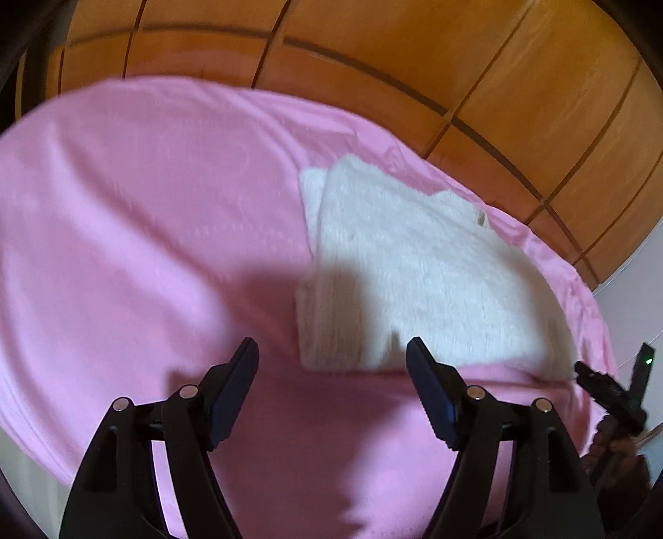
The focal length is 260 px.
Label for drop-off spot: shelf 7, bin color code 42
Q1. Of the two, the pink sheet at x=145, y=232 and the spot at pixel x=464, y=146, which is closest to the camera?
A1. pink sheet at x=145, y=232

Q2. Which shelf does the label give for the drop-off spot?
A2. The label gives shelf 7 for the drop-off spot.

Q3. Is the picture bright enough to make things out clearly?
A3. Yes, it's well lit.

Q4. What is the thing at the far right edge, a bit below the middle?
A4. A black gripper, like a hand-held tool

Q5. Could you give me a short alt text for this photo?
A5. Two black gripper jaws reach toward a folded white knit garment lying on pink fabric.

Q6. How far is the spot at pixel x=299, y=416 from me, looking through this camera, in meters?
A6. 0.120

